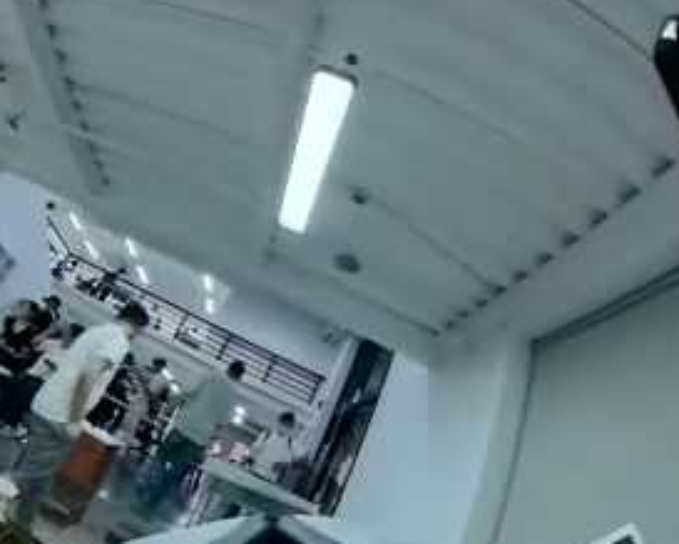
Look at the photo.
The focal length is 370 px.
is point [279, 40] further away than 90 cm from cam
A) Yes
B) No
A

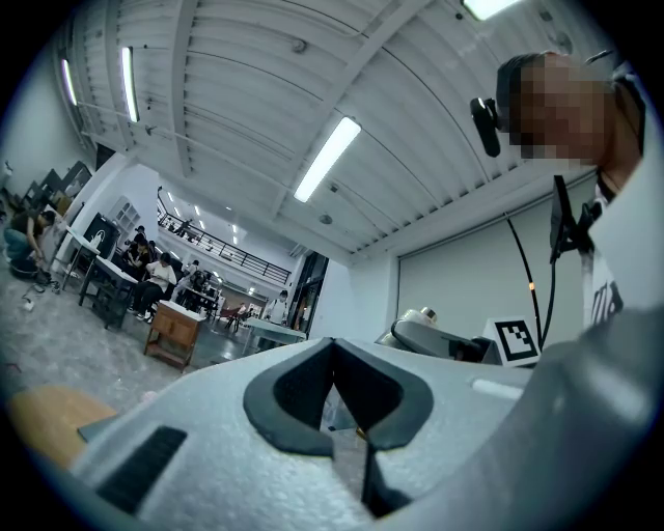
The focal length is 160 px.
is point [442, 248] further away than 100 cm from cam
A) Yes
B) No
A

